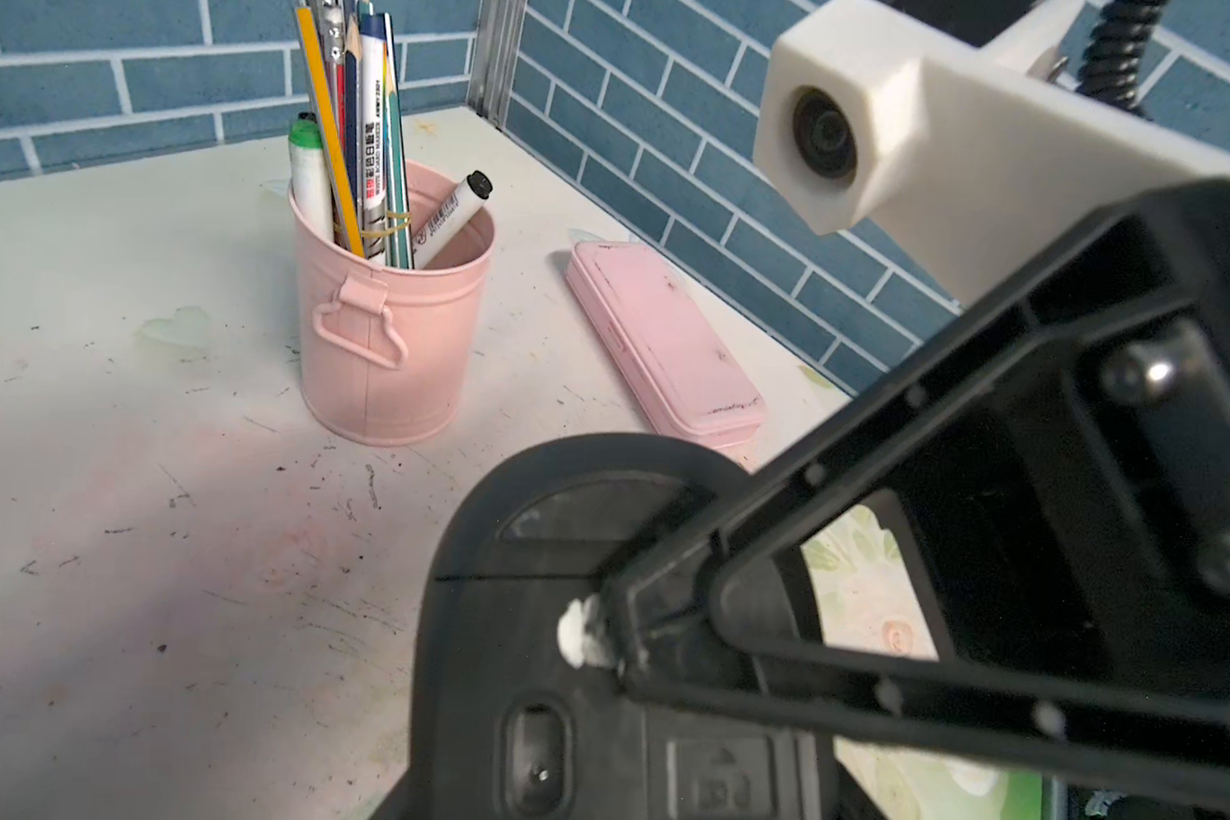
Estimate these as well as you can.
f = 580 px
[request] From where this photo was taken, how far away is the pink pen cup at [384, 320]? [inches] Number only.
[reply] 10.4
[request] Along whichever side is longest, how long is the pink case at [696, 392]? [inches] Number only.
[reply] 7.8
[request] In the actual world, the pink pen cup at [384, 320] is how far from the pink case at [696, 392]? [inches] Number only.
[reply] 8.7
